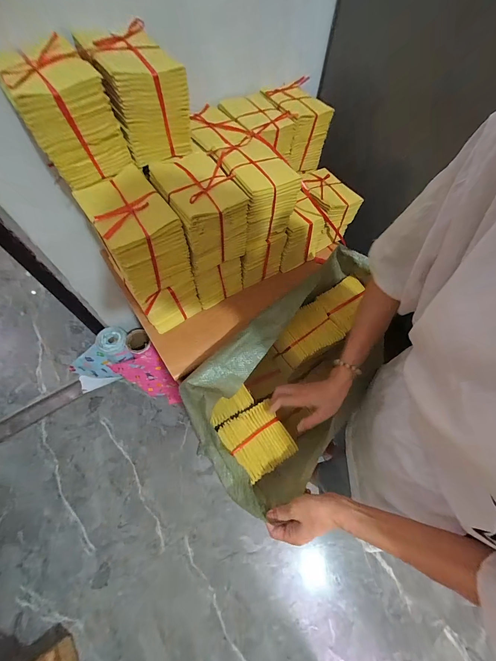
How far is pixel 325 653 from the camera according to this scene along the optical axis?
919mm

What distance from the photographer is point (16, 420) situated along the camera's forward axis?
1.26 metres

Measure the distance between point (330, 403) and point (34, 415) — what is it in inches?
56.58

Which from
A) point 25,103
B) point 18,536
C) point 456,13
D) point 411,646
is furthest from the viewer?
point 18,536

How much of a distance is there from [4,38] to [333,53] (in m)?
0.75

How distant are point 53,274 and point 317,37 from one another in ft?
2.96

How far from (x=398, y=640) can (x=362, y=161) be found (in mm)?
1567

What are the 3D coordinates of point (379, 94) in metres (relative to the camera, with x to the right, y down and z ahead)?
(0.294, -0.527, 0.596)

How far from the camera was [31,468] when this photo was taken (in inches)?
46.69

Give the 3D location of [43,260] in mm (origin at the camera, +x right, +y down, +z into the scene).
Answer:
(-552, -189, 718)

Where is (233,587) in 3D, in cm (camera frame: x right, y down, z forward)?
(-5.5, 96.5, 100.1)

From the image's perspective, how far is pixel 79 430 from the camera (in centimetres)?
125.8

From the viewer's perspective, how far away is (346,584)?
1.02 m

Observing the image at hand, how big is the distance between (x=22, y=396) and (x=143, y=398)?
1.922 feet

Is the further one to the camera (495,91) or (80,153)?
(495,91)

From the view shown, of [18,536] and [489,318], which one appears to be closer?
[489,318]

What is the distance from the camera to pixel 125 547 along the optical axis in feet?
3.42

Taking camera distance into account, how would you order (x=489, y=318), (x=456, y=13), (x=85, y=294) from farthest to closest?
(x=85, y=294) → (x=456, y=13) → (x=489, y=318)

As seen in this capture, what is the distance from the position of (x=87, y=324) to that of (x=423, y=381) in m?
1.06

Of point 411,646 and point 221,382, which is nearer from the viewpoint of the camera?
point 221,382

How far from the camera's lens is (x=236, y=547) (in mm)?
1067

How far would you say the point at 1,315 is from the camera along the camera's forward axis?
5.035 ft

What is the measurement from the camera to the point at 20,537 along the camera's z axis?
3.457 feet
